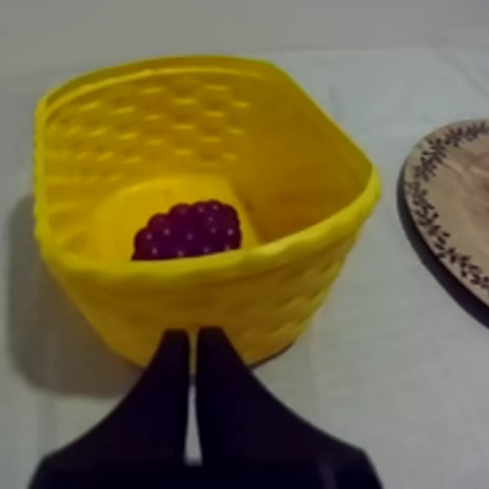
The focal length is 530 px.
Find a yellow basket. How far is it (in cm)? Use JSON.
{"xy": [171, 130], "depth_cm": 44.6}
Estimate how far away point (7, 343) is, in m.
0.347
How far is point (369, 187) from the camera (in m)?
0.269
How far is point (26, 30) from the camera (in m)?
0.618
